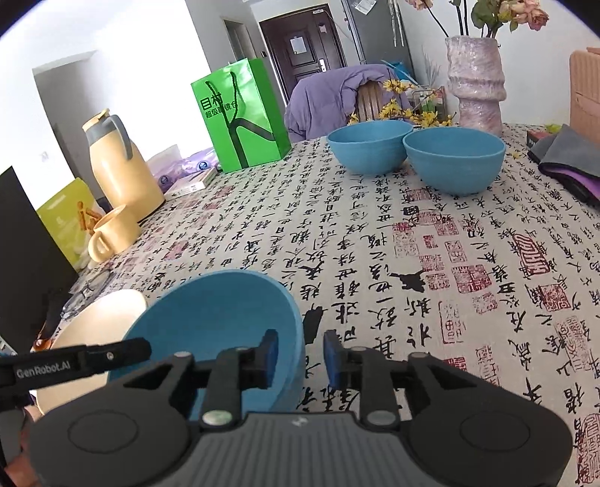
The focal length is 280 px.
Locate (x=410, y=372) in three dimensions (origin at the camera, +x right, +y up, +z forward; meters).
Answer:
(0.035, -0.033, 0.081)

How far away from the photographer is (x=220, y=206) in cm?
53.3

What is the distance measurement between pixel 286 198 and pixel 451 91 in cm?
47.8

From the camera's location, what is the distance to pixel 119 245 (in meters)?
0.524

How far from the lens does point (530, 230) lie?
248 mm

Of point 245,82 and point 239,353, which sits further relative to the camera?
point 245,82

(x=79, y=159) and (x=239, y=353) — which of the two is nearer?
(x=239, y=353)

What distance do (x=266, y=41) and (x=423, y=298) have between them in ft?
17.552

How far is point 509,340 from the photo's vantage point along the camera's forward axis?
172 mm

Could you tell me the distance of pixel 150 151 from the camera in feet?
9.656

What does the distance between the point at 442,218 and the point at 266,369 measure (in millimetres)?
305

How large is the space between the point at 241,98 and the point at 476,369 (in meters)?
0.689

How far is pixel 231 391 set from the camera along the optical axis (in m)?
0.067

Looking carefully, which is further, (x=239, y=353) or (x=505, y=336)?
(x=505, y=336)

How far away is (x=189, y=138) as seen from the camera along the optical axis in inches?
109.91

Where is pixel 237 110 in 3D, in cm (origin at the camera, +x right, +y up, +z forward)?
(-15.5, 39.3, 59.1)

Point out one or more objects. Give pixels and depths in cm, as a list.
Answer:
- desk [375,240]: 31.6 cm
- yellow-green box [69,221]: 53.8 cm
- yellow mug [113,232]: 50.5 cm
- purple-draped chair [338,101]: 110.5 cm
- green paper bag [242,116]: 60.1 cm
- tall yellow jug [120,169]: 56.2 cm

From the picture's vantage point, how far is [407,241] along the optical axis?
0.298 metres
